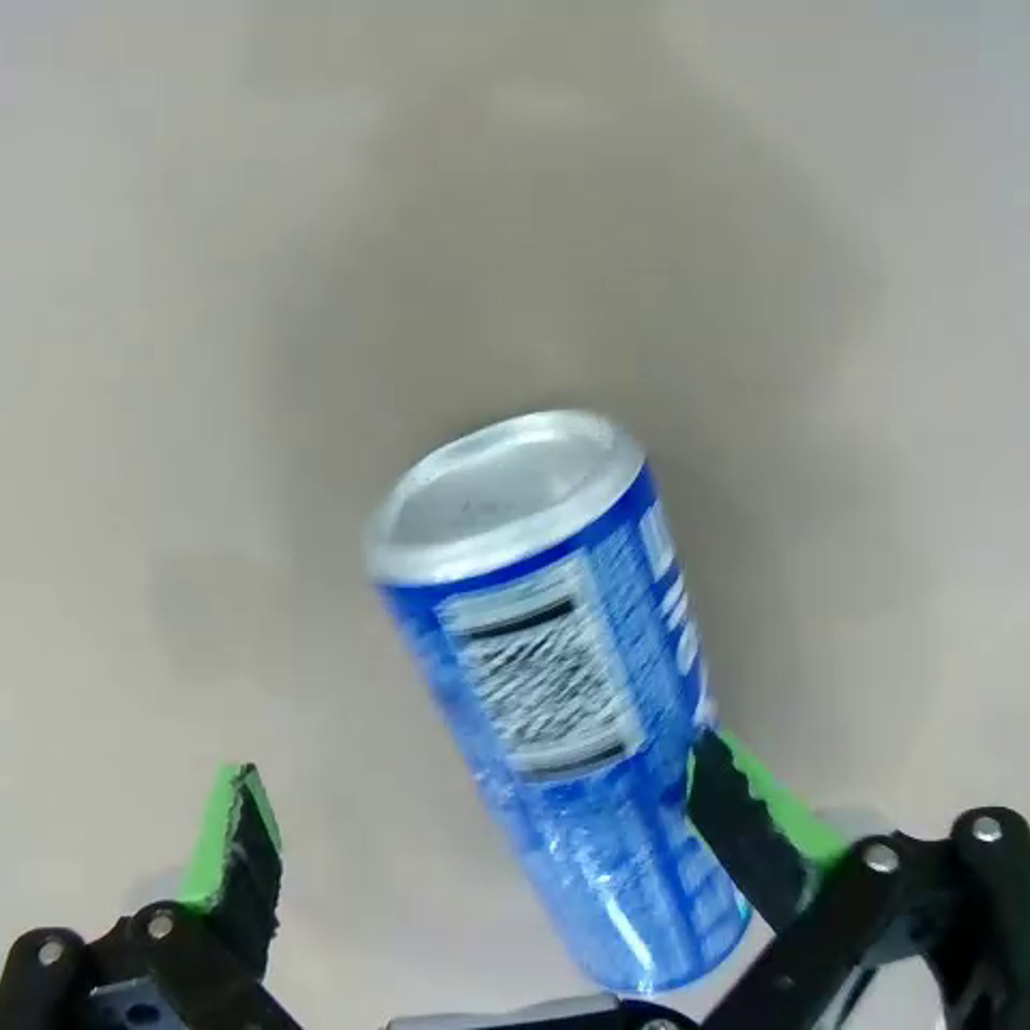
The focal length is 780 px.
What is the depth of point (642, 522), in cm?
11.6
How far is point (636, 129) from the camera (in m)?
0.132
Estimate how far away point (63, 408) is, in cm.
16.0
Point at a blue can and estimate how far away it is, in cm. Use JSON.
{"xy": [558, 666], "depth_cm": 11.9}
